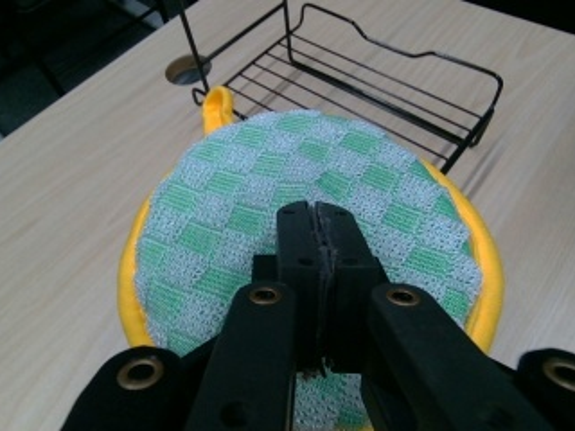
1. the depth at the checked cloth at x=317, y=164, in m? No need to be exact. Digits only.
0.16
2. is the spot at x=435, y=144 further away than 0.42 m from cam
No.
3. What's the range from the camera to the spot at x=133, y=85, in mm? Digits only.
400
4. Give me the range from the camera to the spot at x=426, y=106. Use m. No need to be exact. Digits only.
0.35
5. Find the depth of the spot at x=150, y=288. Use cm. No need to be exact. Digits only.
12
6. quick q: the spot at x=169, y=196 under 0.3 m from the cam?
Yes.
